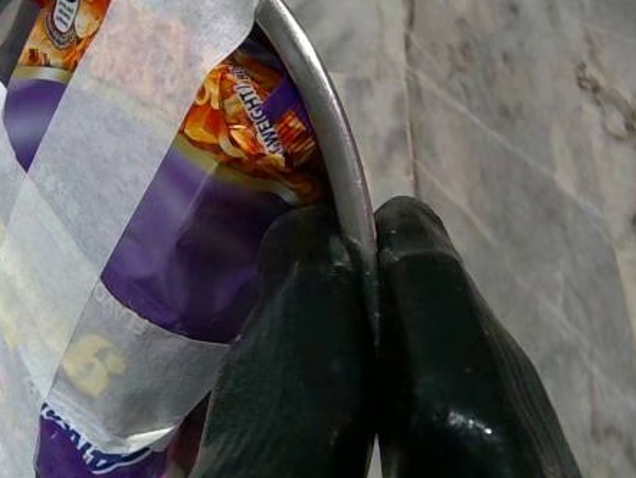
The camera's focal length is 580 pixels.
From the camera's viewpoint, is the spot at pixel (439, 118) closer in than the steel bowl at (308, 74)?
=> Nope
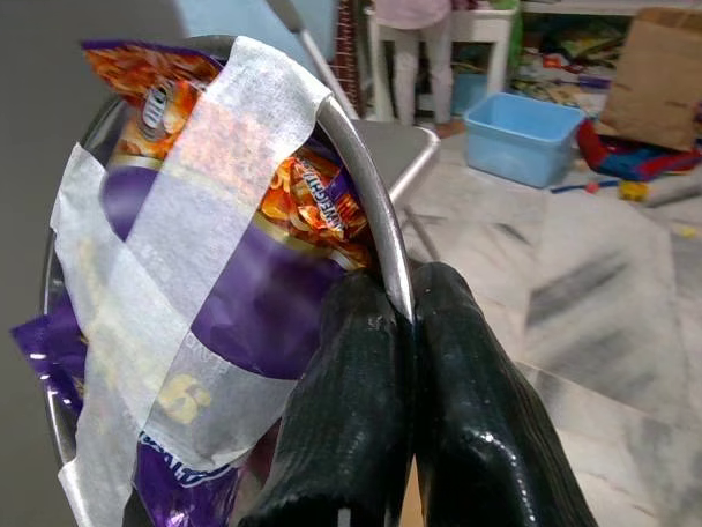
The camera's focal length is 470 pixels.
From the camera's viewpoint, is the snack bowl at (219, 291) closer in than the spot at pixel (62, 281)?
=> Yep
